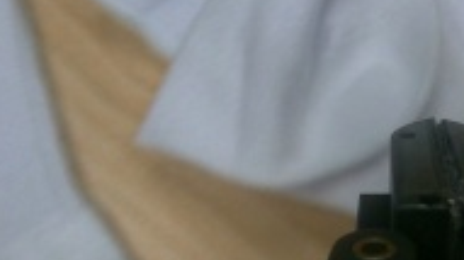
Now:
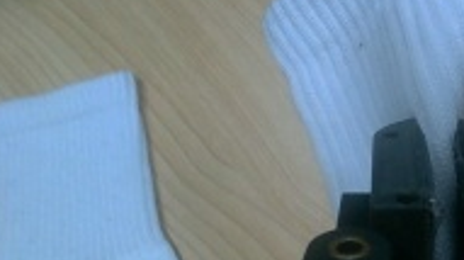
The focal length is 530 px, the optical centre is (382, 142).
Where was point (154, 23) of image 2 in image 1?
out of view
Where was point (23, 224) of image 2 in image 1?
out of view
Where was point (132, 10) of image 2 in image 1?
out of view
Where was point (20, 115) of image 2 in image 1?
out of view
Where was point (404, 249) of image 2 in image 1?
on the gripper
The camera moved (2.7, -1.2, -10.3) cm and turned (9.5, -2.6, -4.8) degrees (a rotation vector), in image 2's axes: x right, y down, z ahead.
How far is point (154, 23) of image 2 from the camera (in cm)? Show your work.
Same point in image 1: out of view, so can't triangulate
Depth by eye ≈ 29.4 cm
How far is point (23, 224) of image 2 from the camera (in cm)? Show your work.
Same point in image 1: out of view, so can't triangulate
Depth by eye ≈ 23.2 cm
